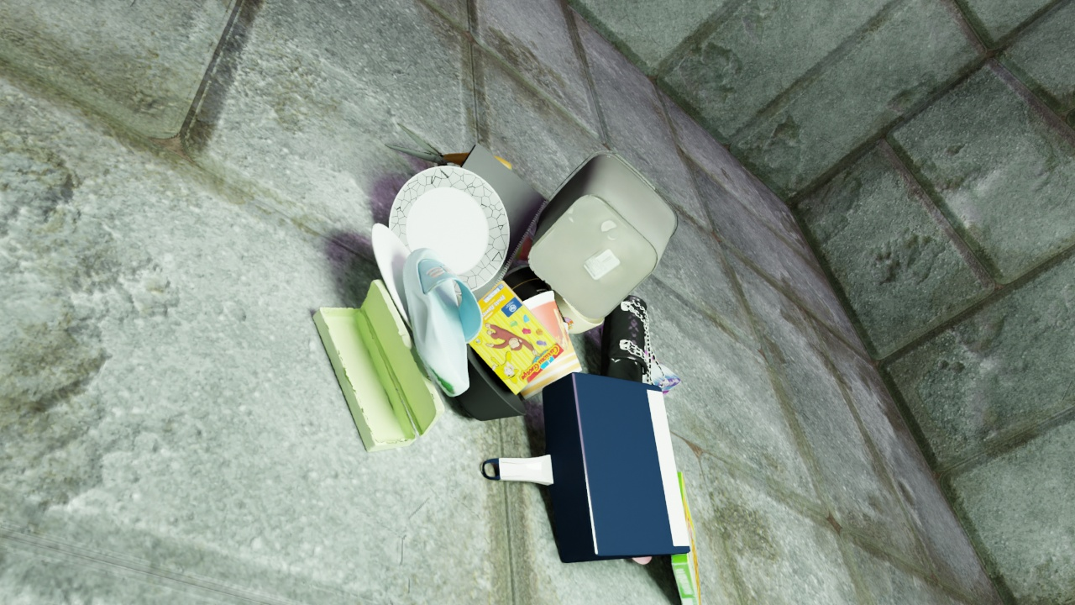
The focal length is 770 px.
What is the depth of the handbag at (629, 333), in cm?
129.5
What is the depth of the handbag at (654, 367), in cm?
141.2
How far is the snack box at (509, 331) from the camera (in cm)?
104.7
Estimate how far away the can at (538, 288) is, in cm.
123.3
